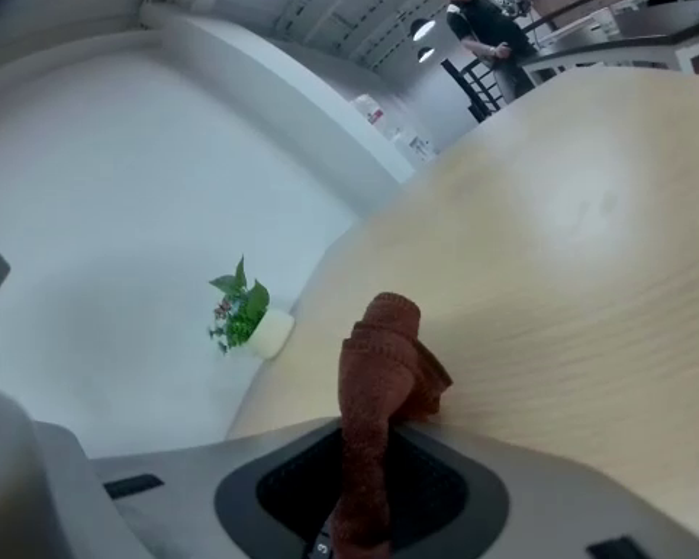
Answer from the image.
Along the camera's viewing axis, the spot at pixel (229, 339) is 463 mm out.
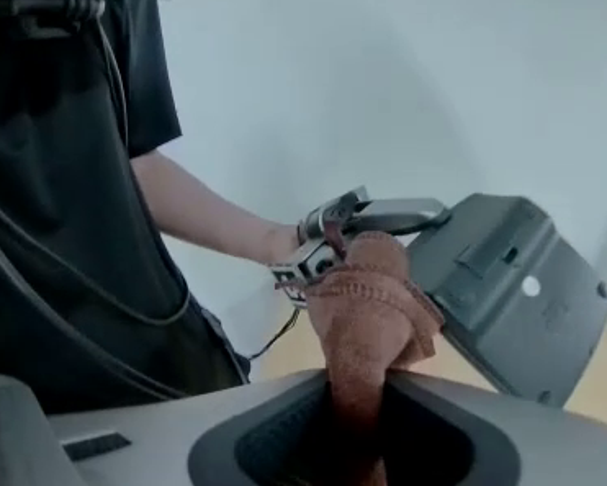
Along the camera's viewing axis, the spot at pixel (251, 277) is 679 mm out.
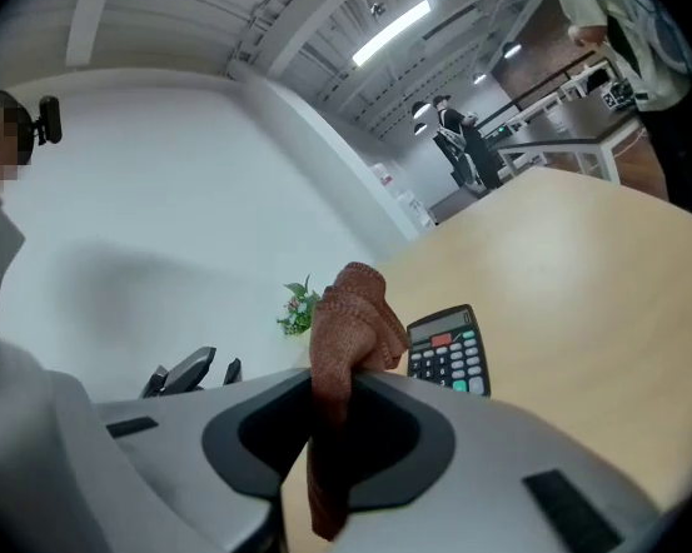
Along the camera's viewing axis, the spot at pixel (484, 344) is 240 mm out.
